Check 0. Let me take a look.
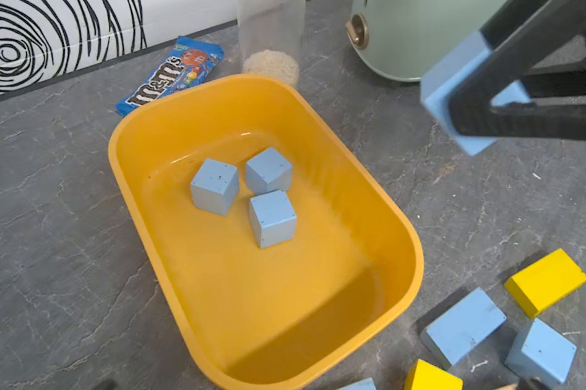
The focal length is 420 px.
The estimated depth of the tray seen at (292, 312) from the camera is 31.2 centimetres.
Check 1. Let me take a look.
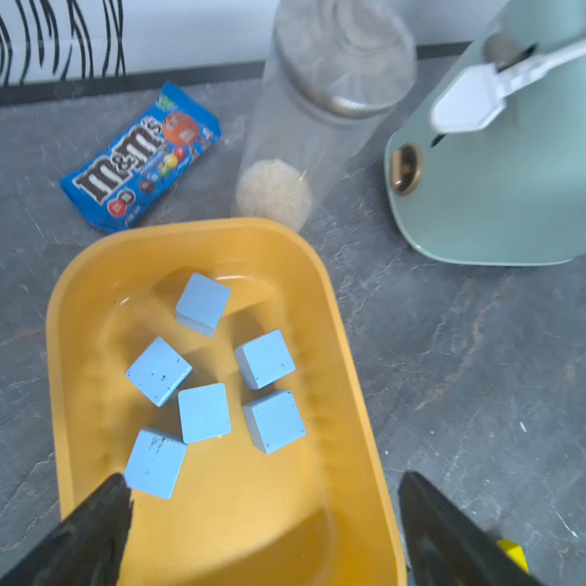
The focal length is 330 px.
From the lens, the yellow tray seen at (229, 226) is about 20.6 centimetres away.
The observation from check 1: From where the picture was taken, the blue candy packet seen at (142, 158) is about 26.4 centimetres away.
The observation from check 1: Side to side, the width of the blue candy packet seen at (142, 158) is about 5.6 centimetres.
